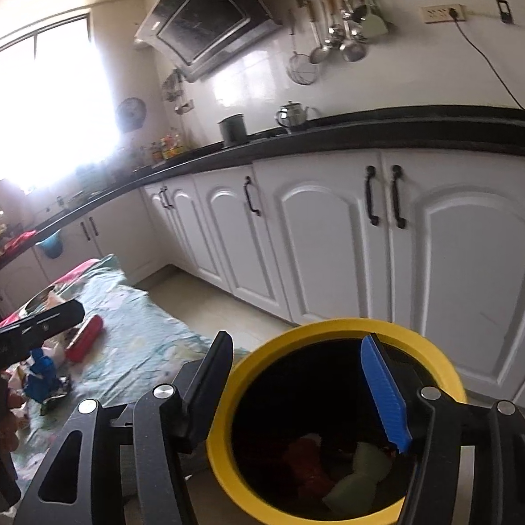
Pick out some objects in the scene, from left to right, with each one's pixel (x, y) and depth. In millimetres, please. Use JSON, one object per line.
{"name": "silver teapot", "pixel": [291, 116], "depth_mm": 1039}
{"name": "metal strainer", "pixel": [299, 69], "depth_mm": 973}

